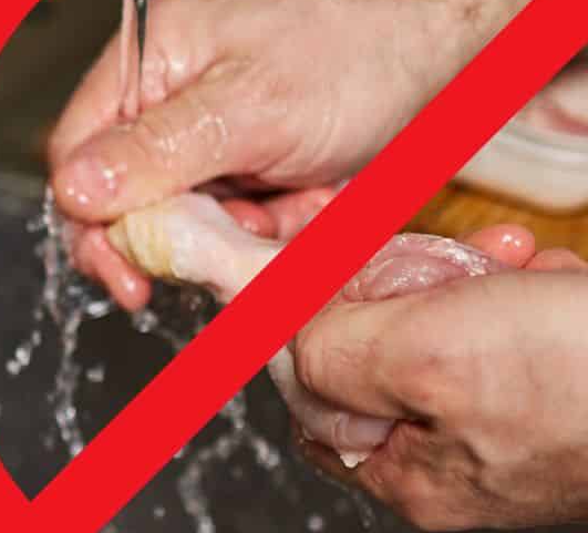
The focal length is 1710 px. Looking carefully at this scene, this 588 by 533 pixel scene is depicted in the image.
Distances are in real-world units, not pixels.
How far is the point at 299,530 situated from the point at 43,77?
30 centimetres

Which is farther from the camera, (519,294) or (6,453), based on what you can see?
(6,453)

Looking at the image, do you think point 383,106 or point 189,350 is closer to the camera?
point 189,350

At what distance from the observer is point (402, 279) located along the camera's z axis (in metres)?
0.54

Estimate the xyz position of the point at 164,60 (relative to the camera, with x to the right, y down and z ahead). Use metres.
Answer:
(-0.05, -0.08, 0.67)

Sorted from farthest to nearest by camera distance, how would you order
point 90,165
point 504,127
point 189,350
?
point 504,127, point 90,165, point 189,350

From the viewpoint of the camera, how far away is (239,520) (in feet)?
2.67

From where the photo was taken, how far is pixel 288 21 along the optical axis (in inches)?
26.3

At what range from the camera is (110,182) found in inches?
24.2

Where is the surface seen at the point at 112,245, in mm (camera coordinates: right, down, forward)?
(-67, -8, 634)

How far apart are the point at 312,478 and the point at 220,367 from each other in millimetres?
332

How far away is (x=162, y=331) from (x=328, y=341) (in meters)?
0.24

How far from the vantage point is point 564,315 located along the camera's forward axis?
0.48 m

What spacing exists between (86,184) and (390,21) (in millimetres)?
156

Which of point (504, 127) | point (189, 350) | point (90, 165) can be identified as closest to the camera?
point (189, 350)

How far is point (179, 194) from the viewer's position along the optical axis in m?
0.63

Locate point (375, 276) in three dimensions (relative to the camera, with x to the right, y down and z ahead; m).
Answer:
(0.03, 0.00, 0.54)

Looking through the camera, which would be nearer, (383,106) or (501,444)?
(501,444)

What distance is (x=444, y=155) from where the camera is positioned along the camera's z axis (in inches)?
18.8

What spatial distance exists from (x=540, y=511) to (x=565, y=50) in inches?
5.5

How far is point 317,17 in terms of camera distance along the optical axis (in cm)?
68

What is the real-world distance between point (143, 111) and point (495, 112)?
0.20 metres

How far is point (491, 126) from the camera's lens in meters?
0.49
